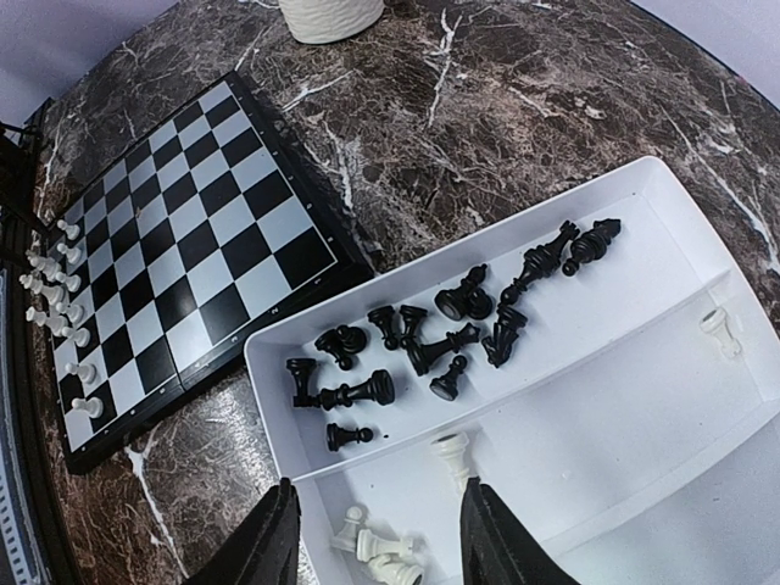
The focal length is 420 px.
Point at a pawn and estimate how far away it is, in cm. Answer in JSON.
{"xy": [339, 435], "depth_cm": 21.4}
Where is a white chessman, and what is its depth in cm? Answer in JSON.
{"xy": [93, 407], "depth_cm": 24.7}
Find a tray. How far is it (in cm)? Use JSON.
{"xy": [627, 439], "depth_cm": 18.4}
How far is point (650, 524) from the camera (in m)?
0.163
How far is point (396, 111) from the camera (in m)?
0.304
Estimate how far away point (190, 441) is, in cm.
24.5
